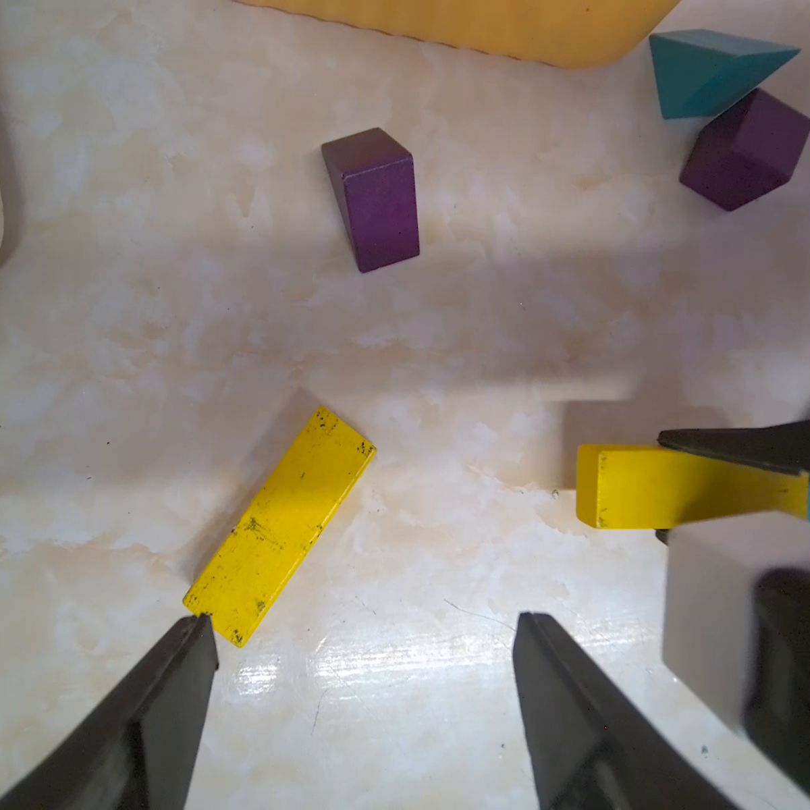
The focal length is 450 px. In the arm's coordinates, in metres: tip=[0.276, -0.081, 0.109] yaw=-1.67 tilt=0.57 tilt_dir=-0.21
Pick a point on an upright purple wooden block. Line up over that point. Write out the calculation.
Upright purple wooden block: at (373, 203)
Spot straight below the gripper: (344, 537)
Offset right in the picture ≈ 0.010 m
Offset up in the picture ≈ 0.128 m
Picture right, in the arm's axes = (cos(yaw), sin(yaw)) = (cos(-1.67), sin(-1.67)) = (-0.099, -0.995)
Picture up, in the arm's axes = (-sin(yaw), cos(yaw)) = (0.995, -0.099)
Move = offset right × picture right + offset up × picture up = 0.010 × (-0.099, -0.995) + 0.128 × (0.995, -0.099) = (0.126, -0.023) m
Target = tip + move = (0.276, -0.081) + (0.126, -0.023) = (0.402, -0.104) m
Length of the move = √(0.126² + (-0.023)²) = 0.128 m
Lined up before moving (within 0.02 m)? 0.128 ≥ 0.02, so no
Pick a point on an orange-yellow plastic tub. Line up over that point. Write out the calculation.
Orange-yellow plastic tub: at (477, 24)
Spot straight below the gripper: (344, 537)
Offset right in the picture ≈ 0.055 m
Offset up in the picture ≈ 0.202 m
Picture right, in the arm's axes = (cos(yaw), sin(yaw)) = (cos(-1.67), sin(-1.67)) = (-0.099, -0.995)
Picture up, in the arm's axes = (-sin(yaw), cos(yaw)) = (0.995, -0.099)
Move = offset right × picture right + offset up × picture up = 0.055 × (-0.099, -0.995) + 0.202 × (0.995, -0.099) = (0.196, -0.075) m
Target = tip + move = (0.276, -0.081) + (0.196, -0.075) = (0.472, -0.156) m
Length of the move = √(0.196² + (-0.075)²) = 0.210 m
Lined up before moving (within 0.02 m)? 0.210 ≥ 0.02, so no
